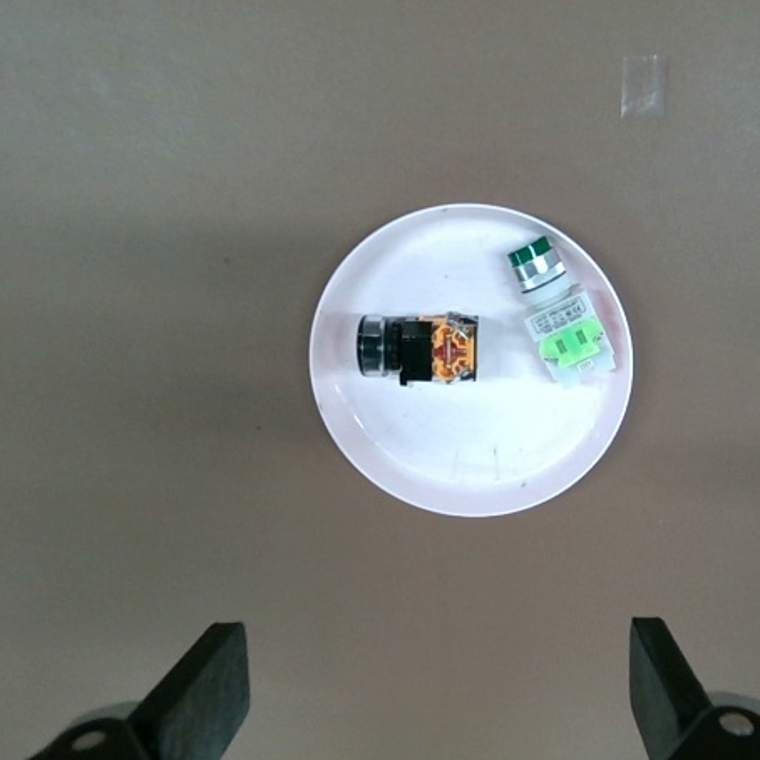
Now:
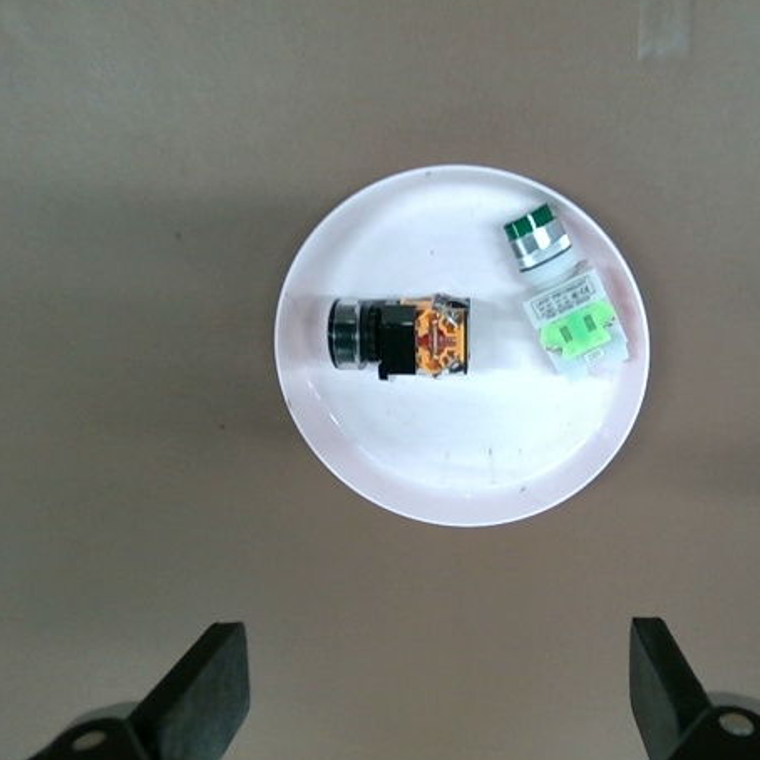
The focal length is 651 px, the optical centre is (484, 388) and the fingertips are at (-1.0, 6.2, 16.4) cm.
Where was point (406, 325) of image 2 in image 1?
[424, 338]
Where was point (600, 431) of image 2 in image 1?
[591, 432]
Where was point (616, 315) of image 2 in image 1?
[604, 331]
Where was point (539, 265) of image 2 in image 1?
[538, 287]
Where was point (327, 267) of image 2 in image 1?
[356, 288]
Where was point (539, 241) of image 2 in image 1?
[538, 268]
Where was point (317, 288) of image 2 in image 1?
[347, 307]
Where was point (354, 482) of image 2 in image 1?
[374, 477]
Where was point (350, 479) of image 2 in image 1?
[371, 474]
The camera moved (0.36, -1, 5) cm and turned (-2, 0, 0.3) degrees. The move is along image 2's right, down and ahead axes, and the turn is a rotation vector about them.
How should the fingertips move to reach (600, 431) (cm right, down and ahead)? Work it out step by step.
Same point in image 1: (591, 432)
Lens distortion: small
Without the rotation = (591, 432) rotated by (2, 0, -0.3) degrees = (591, 409)
Disparity in y = 409 − 431 = -22 px
Pixels from centre = 409 − 388 = 21 px
Depth = (focal length × move down − pixels from centre × move ahead) ÷ disparity = (651 × (-1) − 21 × 5) ÷ (-22) = (-651 − 105) ÷ (-22) = -756 ÷ (-22) = 34.4 cm
Right of the camera = (x − centre x) × depth ÷ focal length = (600 − 484) × 34.4 ÷ 651 = 6.1 cm
Down from the camera = (y − centre y) × depth ÷ focal length = (431 − 388) × 34.4 ÷ 651 = 2.3 cm
Offset = (right, down, depth) − fingertips = (6.1, 2.3, 34.4) − (-1.0, 6.2, 16.4) = (7.1, -3.9, 18.0) cm
Between the fingers? no
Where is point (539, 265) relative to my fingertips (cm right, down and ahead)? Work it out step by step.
Same point in image 1: (538, 287)
Lens distortion: small
Without the rotation = (538, 287) rotated by (2, 0, -0.3) degrees = (538, 263)
Disparity in y = 263 − 265 = -2 px, too small to triangulate
Depth by eye ≈ 29.4 cm
Right of the camera = (x − centre x) × depth ÷ focal length = (539 − 484) × 29.4 ÷ 651 = 2.5 cm
Down from the camera = (y − centre y) × depth ÷ focal length = (265 − 388) × 29.4 ÷ 651 = -5.6 cm
Offset = (right, down, depth) − fingertips = (2.5, -5.6, 29.4) − (-1.0, 6.2, 16.4) = (3.5, -11.8, 13.0) cm
Between the fingers? no
